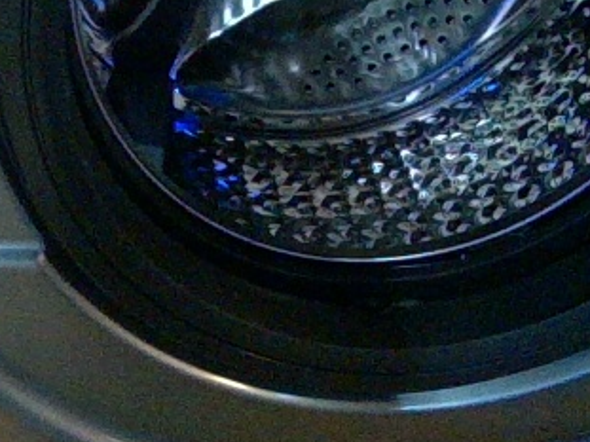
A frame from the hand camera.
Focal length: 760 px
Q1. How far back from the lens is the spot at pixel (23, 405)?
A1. 35.2 cm

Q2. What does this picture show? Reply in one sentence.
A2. It is a dim, grainy close-up of the open front of a washing machine or dryer, looking past a dark round rim into its shiny, empty-looking metal interior.

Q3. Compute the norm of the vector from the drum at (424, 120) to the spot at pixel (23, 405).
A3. 45.6 cm

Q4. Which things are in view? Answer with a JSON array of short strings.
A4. ["perforated metal drum", "dark round door rim", "grey front panel"]

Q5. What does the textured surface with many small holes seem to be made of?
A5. Shiny metal, probably stainless steel

